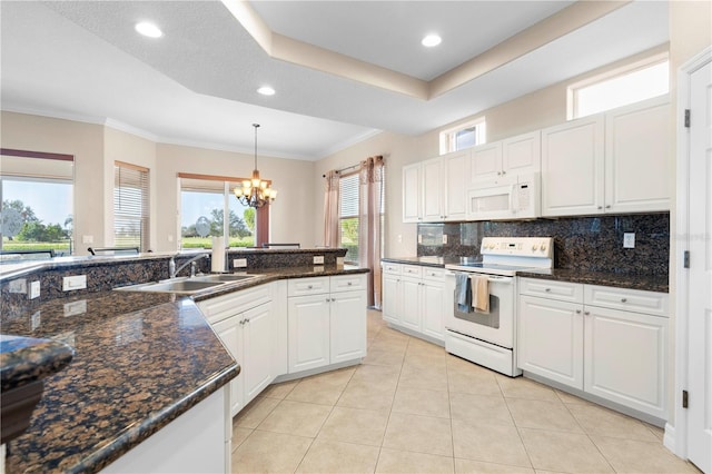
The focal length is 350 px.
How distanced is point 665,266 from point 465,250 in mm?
1891

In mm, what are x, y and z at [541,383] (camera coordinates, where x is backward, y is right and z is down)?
(-2814, 1503, 1187)

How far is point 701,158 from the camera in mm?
1779

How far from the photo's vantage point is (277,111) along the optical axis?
4750mm

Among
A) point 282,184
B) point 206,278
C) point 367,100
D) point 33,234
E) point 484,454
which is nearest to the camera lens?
point 484,454

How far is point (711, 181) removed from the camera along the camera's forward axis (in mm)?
1716

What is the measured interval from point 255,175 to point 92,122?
2329 mm

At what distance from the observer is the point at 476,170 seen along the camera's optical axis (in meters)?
3.66

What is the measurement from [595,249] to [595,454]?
1.68m

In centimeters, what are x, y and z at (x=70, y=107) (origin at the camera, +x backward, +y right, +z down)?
(-447, -368, -167)

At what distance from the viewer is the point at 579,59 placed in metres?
2.80

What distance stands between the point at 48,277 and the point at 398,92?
3.06 metres

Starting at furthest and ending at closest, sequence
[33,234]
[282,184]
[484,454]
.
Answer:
[282,184]
[33,234]
[484,454]

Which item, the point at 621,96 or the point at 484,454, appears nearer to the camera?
the point at 484,454

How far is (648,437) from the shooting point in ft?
6.75

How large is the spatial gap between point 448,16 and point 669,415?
9.69 ft

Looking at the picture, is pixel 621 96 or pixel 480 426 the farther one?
pixel 621 96

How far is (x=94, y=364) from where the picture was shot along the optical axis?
89 cm

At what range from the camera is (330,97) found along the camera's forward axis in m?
3.51

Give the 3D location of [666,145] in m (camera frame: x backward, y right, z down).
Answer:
(-2.30, 2.06, -0.61)

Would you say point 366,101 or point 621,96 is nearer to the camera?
point 621,96

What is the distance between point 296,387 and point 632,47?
3695 mm

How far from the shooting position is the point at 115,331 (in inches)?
47.8
